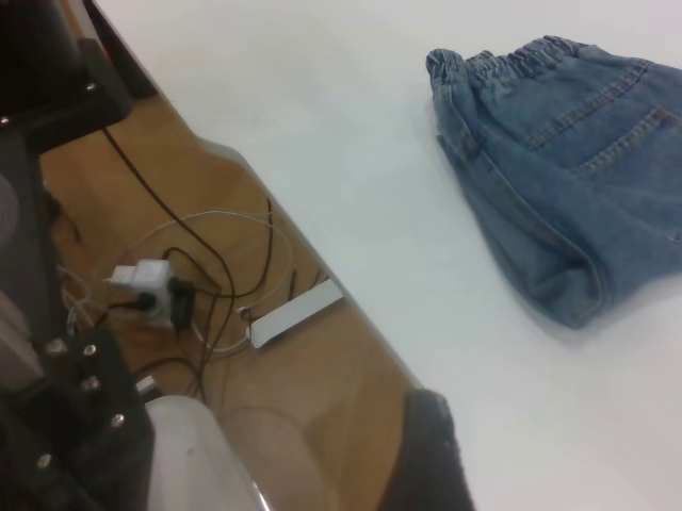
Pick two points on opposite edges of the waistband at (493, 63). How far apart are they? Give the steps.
Actual size ~ 13.5 cm
Edge pixels: (428, 71), (576, 54)
Size in pixels = sqrt((576 - 428)**2 + (71 - 54)**2) = 149 px
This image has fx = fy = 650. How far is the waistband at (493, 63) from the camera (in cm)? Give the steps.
Depth = focal length * actual size / size in pixels = 650 * 13.5 / 149 = 58.9 cm
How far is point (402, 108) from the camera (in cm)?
63.2
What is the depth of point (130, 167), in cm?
203.9
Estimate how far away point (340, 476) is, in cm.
129.9
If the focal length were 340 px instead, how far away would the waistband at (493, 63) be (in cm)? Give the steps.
Depth = focal length * actual size / size in pixels = 340 * 13.5 / 149 = 30.8 cm
